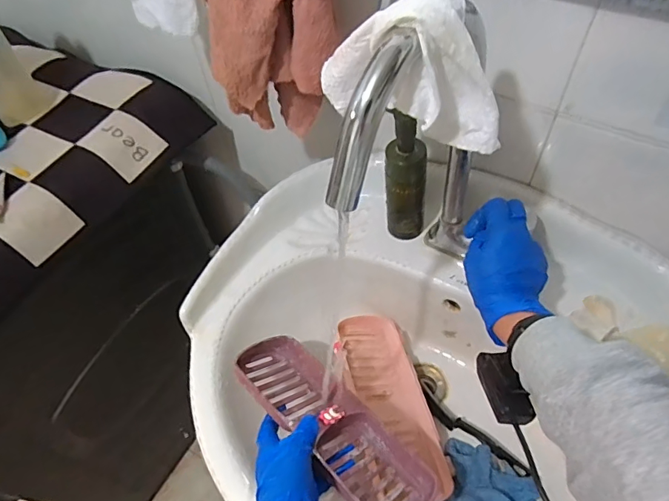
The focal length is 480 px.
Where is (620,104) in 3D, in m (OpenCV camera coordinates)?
(0.264, -0.134, 0.449)

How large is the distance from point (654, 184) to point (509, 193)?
0.464 ft

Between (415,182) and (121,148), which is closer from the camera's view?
(415,182)

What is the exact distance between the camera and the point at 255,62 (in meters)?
0.475

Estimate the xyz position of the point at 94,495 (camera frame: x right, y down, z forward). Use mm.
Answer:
(-466, 477, 899)

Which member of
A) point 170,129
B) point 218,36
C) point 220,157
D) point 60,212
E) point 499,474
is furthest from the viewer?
point 220,157

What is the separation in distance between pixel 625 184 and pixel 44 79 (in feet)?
2.657

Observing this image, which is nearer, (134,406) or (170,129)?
(170,129)

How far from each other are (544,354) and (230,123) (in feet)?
2.052

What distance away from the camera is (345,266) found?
2.039 feet

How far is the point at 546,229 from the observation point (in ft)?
1.837

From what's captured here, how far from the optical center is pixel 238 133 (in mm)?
816

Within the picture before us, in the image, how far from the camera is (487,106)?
35.0 centimetres

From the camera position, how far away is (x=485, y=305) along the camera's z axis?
438mm

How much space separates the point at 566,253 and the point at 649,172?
0.122m

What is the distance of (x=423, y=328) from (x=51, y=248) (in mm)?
505

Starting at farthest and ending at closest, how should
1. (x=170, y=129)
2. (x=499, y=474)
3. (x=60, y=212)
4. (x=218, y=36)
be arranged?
(x=170, y=129) > (x=60, y=212) > (x=499, y=474) > (x=218, y=36)

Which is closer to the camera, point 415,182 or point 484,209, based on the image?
point 484,209

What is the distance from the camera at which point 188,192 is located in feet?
2.761

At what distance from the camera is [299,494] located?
0.384 metres

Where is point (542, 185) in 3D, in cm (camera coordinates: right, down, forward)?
(23.8, -7.3, 55.0)

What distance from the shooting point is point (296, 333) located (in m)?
0.640

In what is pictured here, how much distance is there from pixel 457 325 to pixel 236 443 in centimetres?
31.2
